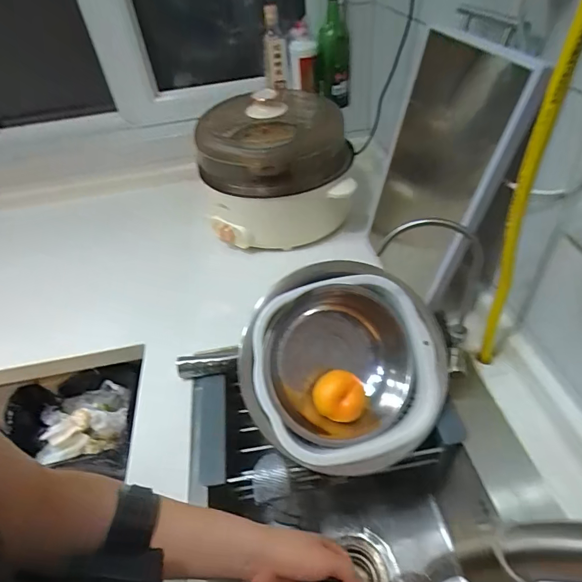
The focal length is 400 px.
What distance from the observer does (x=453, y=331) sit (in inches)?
23.02

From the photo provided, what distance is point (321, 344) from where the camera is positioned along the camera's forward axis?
612 millimetres

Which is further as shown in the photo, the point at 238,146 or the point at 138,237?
the point at 138,237

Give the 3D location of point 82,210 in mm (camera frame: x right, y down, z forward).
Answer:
(-562, -217, 1069)

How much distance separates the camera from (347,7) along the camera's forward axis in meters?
0.820

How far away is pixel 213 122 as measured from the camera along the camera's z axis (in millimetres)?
899

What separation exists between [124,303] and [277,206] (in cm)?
57.3

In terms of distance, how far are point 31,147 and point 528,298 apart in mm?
1191

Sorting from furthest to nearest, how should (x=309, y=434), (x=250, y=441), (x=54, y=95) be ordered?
1. (x=54, y=95)
2. (x=250, y=441)
3. (x=309, y=434)

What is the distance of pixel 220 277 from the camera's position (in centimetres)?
97.6

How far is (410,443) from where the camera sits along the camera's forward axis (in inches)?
21.56

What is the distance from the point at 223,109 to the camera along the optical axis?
34.11 inches

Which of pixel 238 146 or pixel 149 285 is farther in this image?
pixel 149 285

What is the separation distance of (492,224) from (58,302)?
1.059 m

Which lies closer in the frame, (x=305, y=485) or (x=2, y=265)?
(x=305, y=485)

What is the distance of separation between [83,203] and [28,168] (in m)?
0.158

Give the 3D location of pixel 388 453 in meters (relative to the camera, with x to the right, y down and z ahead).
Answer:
(0.133, 0.222, 0.542)

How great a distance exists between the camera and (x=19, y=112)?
1027 mm

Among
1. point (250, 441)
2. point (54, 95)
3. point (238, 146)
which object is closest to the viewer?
point (250, 441)

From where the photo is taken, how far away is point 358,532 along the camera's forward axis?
2.127 ft

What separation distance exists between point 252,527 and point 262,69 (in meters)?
1.043

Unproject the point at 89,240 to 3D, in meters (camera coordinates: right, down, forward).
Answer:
(-0.547, -0.138, 1.080)

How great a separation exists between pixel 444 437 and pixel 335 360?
0.182 metres
